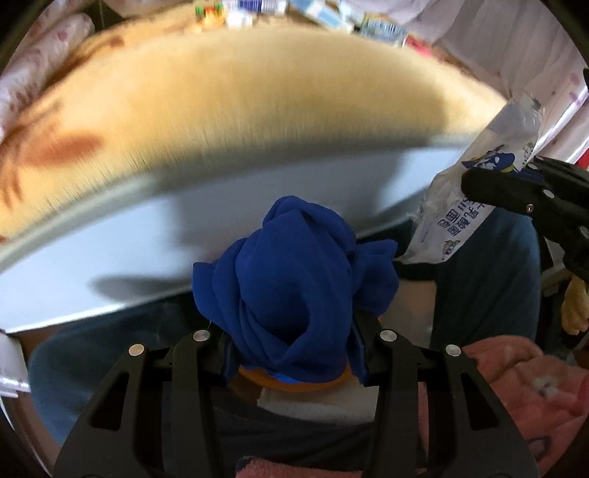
How far does pixel x=422, y=111 lie from the point of view of this shot, in cm? Reply in plain English. -> Along the camera's viewing axis, pixel x=422, y=111 is 15.7 centimeters out.
How do pixel x=465, y=303 and pixel x=473, y=164 compare, which is closer to the camera? Reply in plain English. -> Comparing pixel x=465, y=303 and pixel x=473, y=164, the smaller distance from the camera belongs to pixel x=473, y=164.
Please report how much more distance separates the camera from pixel x=164, y=320 than from pixel x=186, y=339. Report lengths in cm. Reply in plain English. -> Relative to pixel x=186, y=339, pixel x=164, y=320 is further back by 18.1 centimeters.
